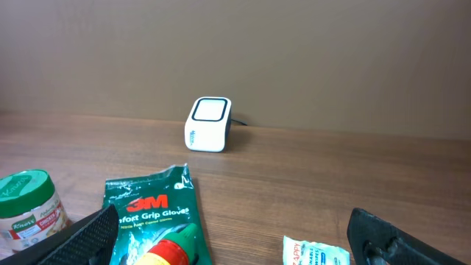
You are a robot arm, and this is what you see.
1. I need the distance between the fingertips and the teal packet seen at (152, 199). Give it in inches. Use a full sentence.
Measured from the fingertips, the teal packet seen at (152, 199) is 11.7 inches away.
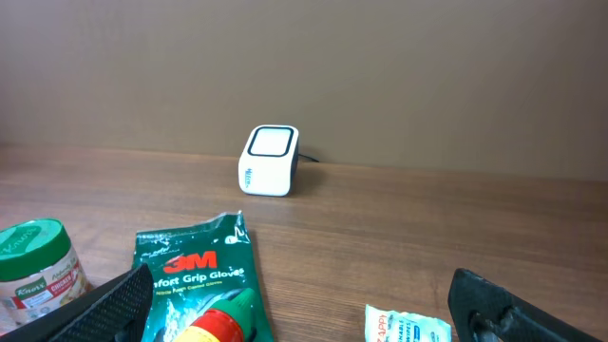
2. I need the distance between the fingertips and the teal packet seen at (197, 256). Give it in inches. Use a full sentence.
Measured from the fingertips, the teal packet seen at (197, 256) is 11.8 inches away.
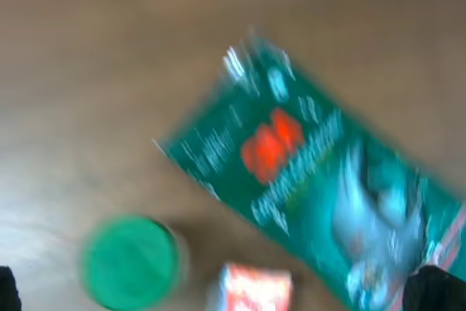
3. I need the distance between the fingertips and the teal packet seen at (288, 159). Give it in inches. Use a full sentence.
Measured from the fingertips, the teal packet is 10.1 inches away.
